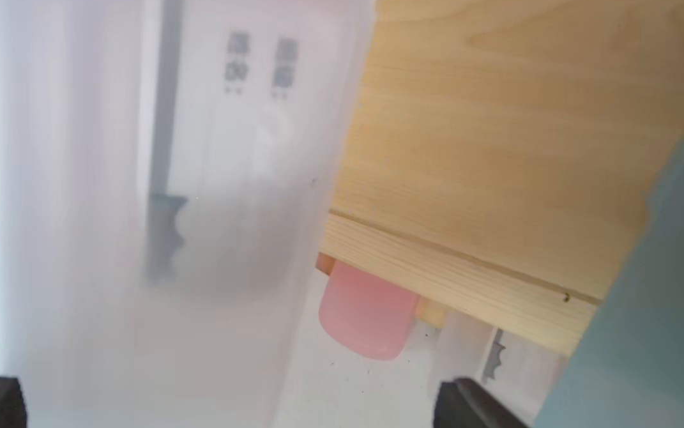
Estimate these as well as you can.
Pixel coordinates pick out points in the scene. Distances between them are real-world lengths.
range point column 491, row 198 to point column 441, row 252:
3.1 centimetres
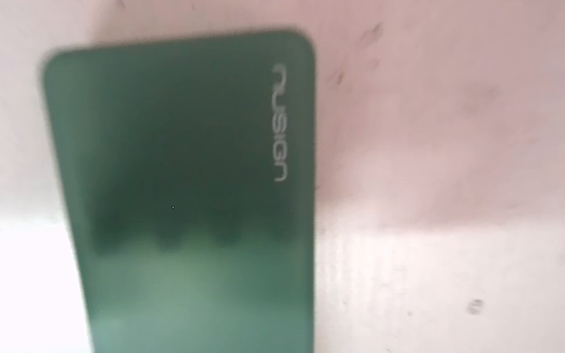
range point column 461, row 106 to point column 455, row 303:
6.7 centimetres
